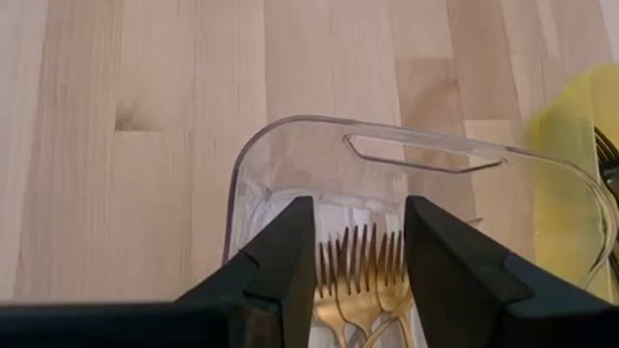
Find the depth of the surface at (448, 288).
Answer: The camera is 3.1 inches from the surface at (448, 288).
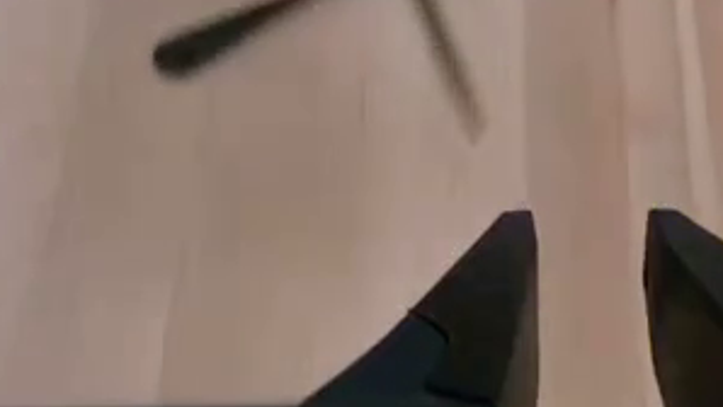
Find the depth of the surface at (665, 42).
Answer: The camera is 14.9 inches from the surface at (665, 42).
